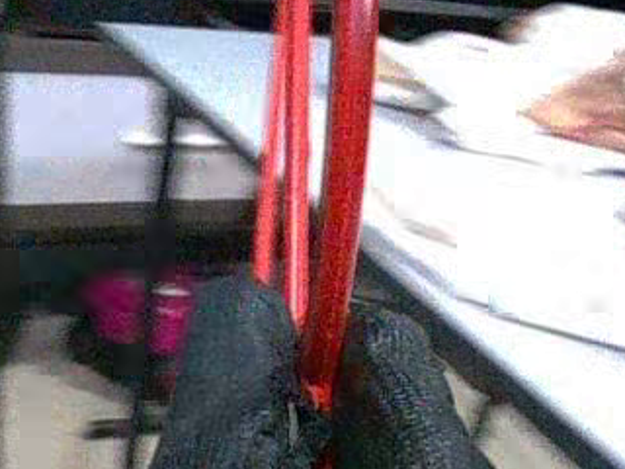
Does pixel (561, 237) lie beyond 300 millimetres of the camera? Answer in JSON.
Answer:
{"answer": true}
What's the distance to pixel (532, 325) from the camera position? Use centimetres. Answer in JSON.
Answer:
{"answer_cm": 39}
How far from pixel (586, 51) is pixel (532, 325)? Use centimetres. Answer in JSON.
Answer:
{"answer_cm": 38}
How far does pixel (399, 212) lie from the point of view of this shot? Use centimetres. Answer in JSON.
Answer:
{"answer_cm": 44}
